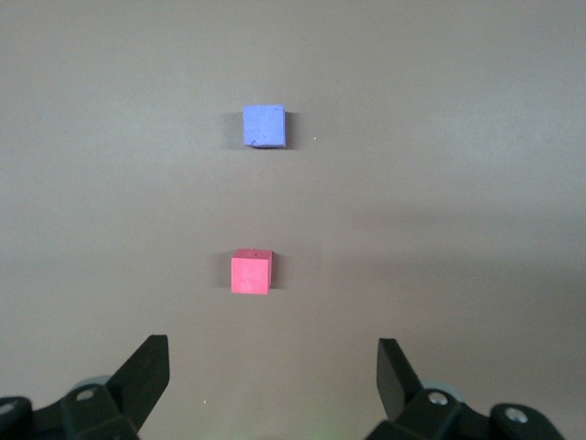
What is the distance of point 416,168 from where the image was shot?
598 mm

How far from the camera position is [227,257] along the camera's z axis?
24.78 inches

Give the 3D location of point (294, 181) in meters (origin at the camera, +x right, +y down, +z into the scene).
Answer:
(-0.003, -0.073, 0.606)

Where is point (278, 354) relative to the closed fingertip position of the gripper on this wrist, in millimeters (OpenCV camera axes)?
(-21, 179, 491)

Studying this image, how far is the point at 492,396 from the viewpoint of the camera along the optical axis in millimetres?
657

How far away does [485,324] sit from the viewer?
63.7 centimetres

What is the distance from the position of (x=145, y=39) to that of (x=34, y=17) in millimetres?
182

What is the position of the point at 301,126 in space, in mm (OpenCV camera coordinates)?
(10, -163, 592)

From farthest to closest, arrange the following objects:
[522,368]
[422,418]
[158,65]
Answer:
[522,368] → [158,65] → [422,418]

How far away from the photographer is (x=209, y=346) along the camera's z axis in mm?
657

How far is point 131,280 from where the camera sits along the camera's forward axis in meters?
0.640

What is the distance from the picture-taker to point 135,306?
648 millimetres

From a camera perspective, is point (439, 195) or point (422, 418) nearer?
point (422, 418)

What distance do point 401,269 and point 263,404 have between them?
0.366 meters

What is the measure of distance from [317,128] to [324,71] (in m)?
0.091

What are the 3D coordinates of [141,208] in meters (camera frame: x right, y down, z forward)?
(-0.270, -0.027, 0.619)

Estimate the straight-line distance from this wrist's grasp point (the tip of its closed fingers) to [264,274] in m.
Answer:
0.411

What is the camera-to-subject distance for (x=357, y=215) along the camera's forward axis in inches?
24.13

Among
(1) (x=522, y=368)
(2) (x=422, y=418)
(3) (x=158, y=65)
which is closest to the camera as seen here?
(2) (x=422, y=418)

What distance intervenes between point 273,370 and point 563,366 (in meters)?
0.533

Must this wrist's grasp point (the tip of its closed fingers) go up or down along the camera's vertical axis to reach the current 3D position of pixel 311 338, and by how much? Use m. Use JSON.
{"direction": "down", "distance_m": 0.148}

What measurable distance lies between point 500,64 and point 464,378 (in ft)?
1.806

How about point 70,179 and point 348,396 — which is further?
point 348,396

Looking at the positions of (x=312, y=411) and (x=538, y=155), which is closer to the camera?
(x=538, y=155)

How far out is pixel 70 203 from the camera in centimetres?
62.1

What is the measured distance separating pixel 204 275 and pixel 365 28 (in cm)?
49.5

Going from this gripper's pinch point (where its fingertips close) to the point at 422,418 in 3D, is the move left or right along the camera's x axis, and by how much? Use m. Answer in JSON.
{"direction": "right", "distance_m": 0.045}
